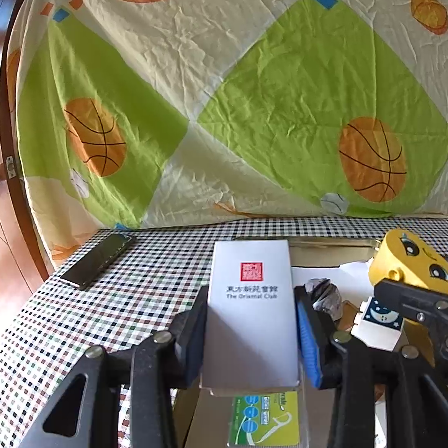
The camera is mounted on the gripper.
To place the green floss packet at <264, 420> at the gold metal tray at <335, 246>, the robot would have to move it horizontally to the right in the image.
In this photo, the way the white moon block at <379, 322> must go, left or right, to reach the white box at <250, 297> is left.
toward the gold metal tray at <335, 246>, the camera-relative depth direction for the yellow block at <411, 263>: farther
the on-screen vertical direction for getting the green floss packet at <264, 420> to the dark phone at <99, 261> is up
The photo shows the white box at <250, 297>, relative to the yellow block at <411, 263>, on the left.
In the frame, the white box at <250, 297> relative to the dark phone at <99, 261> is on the right.
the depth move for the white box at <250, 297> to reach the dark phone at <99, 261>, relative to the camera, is farther
